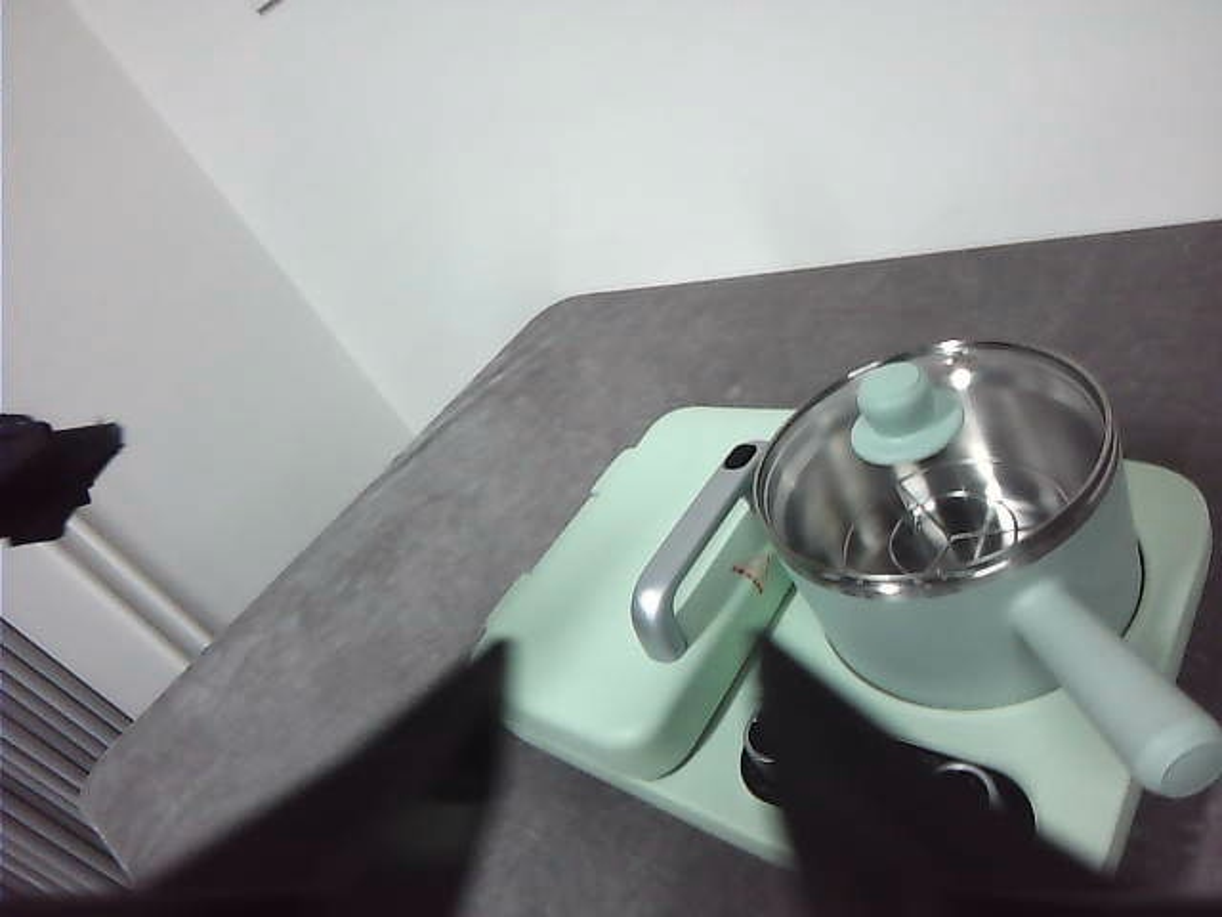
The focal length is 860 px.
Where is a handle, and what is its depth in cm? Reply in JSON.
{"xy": [655, 621], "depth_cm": 43.5}
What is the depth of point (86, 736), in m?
1.446
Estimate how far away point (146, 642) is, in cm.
148.7
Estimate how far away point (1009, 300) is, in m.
0.680
